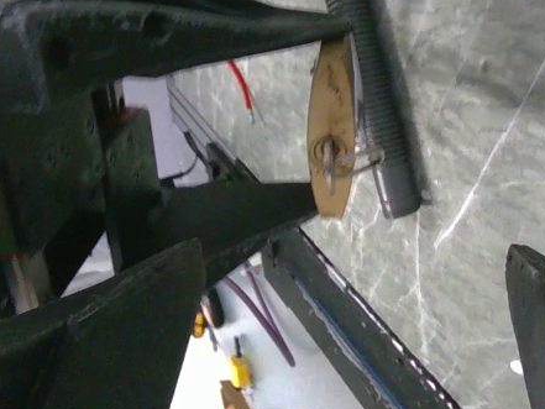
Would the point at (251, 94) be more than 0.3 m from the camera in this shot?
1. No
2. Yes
2

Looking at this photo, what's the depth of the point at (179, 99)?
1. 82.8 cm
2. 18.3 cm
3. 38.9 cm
1

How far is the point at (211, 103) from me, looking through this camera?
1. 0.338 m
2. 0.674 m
2

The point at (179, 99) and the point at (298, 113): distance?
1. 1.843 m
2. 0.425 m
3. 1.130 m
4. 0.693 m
2

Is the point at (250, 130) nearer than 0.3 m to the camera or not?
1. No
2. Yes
1

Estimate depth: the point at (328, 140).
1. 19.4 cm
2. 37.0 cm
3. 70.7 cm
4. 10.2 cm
1

